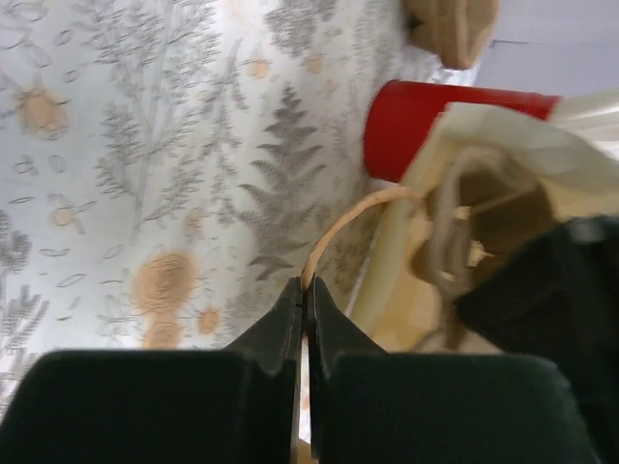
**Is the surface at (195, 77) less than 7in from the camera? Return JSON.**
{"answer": false}

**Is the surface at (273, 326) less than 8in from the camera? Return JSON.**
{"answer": true}

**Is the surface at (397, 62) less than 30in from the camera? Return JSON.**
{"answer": true}

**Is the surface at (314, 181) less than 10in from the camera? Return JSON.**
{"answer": false}

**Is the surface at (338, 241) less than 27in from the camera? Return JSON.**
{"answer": true}

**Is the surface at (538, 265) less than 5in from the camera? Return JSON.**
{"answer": false}

